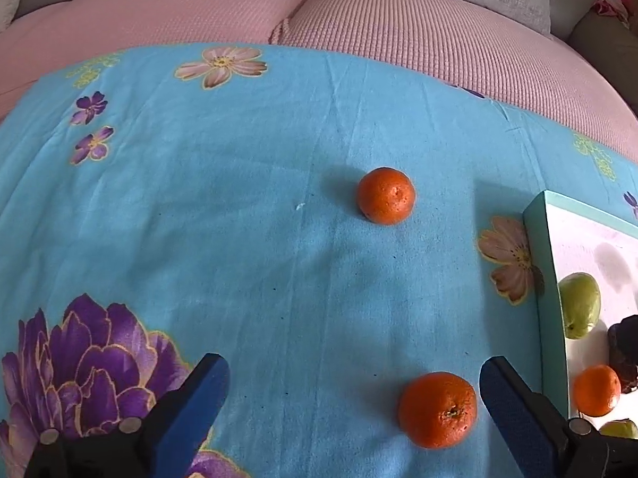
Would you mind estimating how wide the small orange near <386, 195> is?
I'd say 3.6 cm.
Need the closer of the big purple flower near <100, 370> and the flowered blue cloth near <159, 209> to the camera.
That's the big purple flower.
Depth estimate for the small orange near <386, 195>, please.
Somewhere near 18.5 cm.
